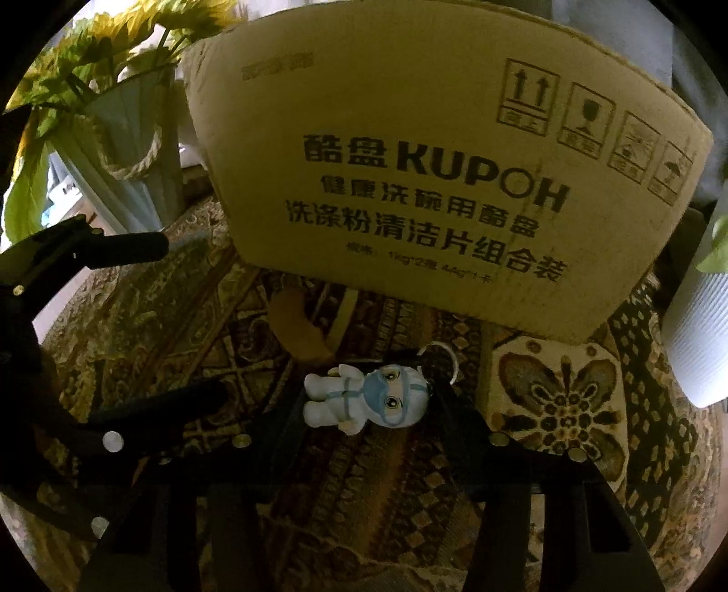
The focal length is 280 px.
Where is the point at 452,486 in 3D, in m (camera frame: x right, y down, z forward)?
(0.036, 0.074, 0.099)

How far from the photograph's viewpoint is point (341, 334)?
148 millimetres

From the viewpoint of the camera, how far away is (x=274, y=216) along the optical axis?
135 millimetres

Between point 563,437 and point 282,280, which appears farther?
point 282,280

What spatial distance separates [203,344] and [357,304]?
0.311 ft

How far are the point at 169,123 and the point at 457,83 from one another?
0.25m

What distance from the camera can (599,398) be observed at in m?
0.12

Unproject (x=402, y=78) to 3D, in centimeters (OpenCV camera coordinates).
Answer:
(1.1, -7.4, 6.6)

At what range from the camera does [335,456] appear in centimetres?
10.9

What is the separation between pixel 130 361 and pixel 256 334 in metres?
0.10

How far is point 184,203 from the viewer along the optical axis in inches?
9.66

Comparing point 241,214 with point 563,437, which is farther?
point 241,214

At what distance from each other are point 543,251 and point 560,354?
0.246ft

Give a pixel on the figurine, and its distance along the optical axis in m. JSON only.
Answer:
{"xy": [364, 401], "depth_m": 0.101}

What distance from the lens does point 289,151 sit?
0.10m

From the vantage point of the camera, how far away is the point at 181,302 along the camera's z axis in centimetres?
16.4

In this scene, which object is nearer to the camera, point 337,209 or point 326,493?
point 326,493

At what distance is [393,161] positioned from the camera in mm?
93
